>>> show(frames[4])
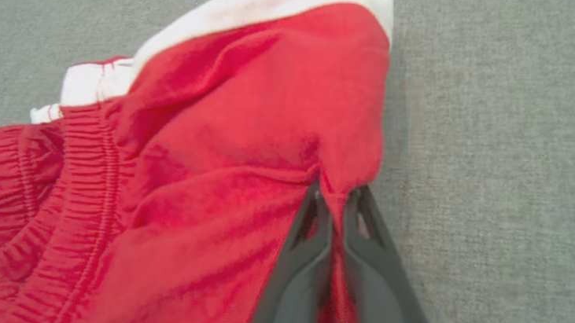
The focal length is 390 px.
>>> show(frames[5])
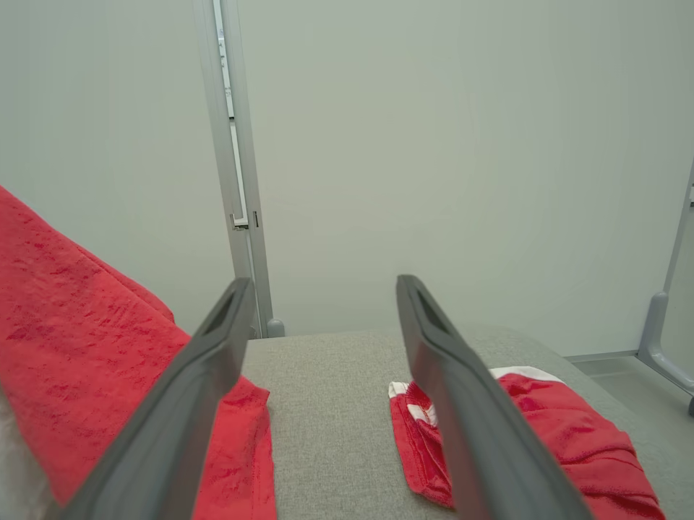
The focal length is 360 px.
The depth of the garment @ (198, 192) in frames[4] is 119 mm.
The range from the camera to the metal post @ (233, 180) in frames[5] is 727 mm.
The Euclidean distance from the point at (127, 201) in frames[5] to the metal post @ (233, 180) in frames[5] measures 227 mm.
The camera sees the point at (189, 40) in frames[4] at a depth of 135 mm.
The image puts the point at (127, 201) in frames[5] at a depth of 705 mm.
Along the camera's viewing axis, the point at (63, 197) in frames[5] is 685 mm out.
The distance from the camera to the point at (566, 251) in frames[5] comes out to 869 mm.
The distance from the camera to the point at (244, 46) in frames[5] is 665 mm.
